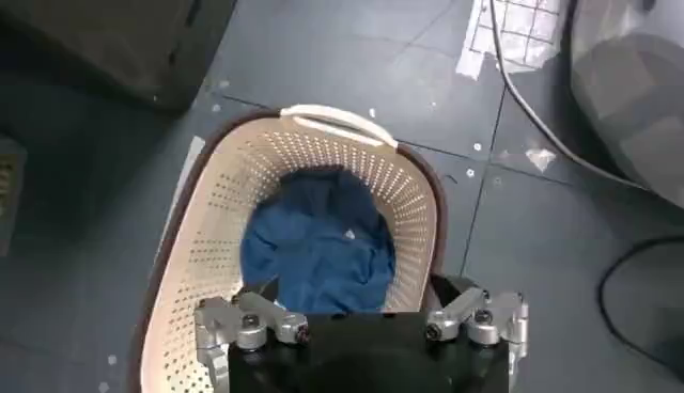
Pixel column 601, row 27 — depth?
Answer:
385 mm or so.
Let me know the depth of pixel column 197, row 90.
Answer:
I'd estimate 475 mm.
Would you say pixel column 666, row 246 sits under 220 mm away from the camera?
Answer:
No.
What's the depth of pixel column 304, row 71 in this frame?
Answer:
Looks like 468 mm.
What's the distance from my viewpoint to pixel column 643, row 323?
Answer:
It's 422 mm away.
Based on this photo, what's the distance between pixel column 643, row 323 and pixel column 601, row 27?
Answer:
Straight line: 349 mm.
Say the depth of pixel column 619, row 349.
Answer:
Its depth is about 422 mm.
